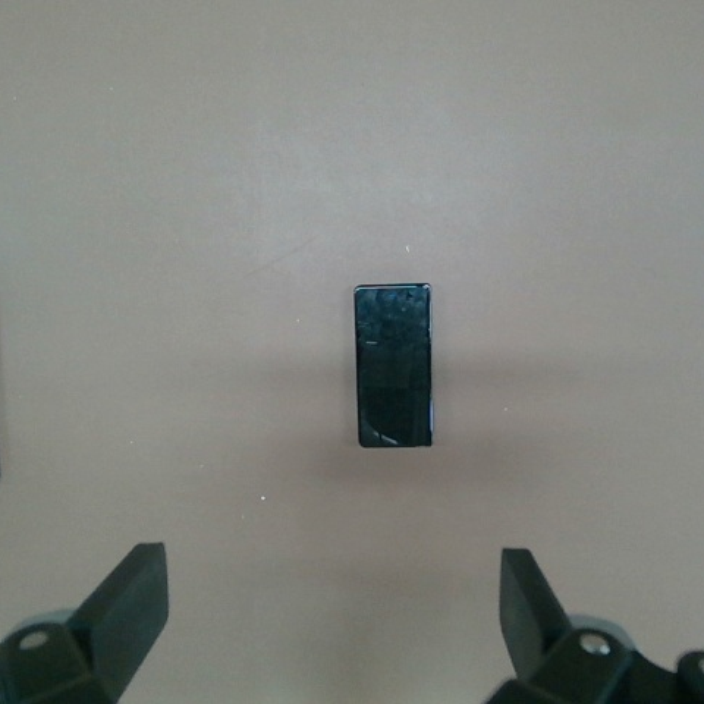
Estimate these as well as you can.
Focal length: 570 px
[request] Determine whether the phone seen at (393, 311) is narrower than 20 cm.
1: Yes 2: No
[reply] 1
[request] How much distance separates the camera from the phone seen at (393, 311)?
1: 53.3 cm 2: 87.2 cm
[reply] 1
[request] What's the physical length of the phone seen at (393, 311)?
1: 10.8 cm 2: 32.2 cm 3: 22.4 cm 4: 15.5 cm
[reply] 4
